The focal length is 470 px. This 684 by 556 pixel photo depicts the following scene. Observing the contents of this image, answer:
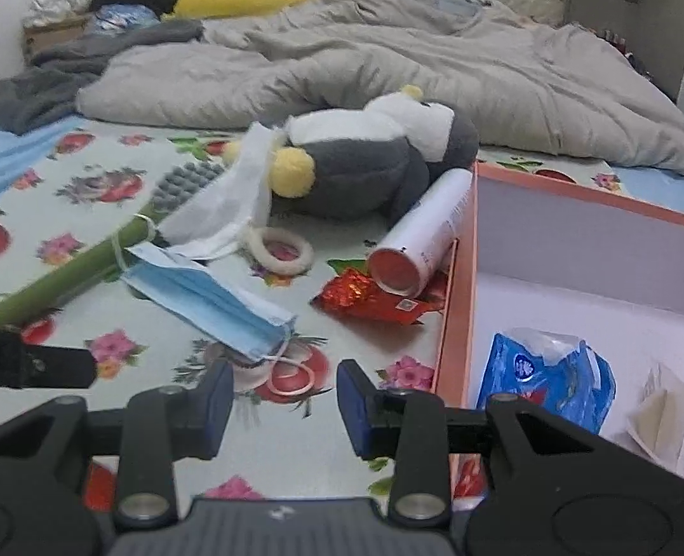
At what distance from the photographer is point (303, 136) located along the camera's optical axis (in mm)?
493

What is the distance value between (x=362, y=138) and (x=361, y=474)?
1.069 ft

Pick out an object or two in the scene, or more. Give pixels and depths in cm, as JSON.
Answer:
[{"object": "blue packet", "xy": [547, 377], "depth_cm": 30.4}]

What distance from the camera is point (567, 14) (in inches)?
65.98

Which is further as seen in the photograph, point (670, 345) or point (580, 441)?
point (670, 345)

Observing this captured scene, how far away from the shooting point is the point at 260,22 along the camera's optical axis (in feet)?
3.492

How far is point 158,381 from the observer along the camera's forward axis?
34.8 centimetres

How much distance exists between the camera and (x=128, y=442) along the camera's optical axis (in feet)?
0.231

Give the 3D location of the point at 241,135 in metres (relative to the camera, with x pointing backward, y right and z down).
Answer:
(-0.694, -0.152, -0.221)

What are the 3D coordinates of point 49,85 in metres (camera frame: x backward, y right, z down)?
(-0.797, -0.609, -0.408)

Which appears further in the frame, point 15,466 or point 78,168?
point 78,168

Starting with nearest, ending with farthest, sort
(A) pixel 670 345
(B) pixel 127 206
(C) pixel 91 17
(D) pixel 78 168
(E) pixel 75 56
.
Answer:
1. (A) pixel 670 345
2. (B) pixel 127 206
3. (D) pixel 78 168
4. (E) pixel 75 56
5. (C) pixel 91 17

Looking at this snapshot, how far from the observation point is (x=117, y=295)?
0.416m

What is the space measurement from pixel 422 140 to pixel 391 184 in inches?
3.43

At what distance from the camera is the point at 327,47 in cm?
74.2

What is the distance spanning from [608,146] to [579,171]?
0.097 metres

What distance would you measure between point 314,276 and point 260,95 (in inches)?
14.37

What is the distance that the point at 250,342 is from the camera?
388 millimetres
